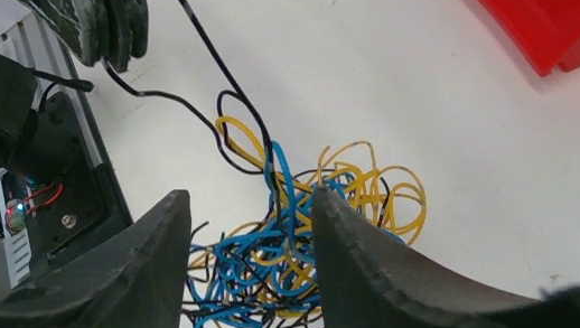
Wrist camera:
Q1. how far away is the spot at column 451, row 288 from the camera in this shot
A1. Approx. 7.7 centimetres

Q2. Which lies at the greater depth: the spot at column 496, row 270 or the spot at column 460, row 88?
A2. The spot at column 460, row 88

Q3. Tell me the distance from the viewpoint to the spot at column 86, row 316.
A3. Approx. 6.1 centimetres

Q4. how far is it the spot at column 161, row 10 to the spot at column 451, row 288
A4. Approx. 55.6 centimetres

